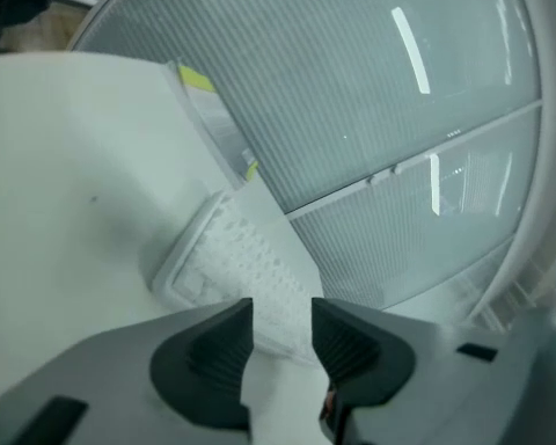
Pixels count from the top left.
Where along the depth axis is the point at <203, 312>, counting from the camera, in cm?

7.5 centimetres

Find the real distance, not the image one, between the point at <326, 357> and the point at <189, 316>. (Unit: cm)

7.5 centimetres

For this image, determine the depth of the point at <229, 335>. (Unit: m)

0.074 metres

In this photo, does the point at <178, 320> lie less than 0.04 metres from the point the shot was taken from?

no

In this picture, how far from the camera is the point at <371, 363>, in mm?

48 millimetres

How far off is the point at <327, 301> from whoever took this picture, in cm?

8.6 centimetres

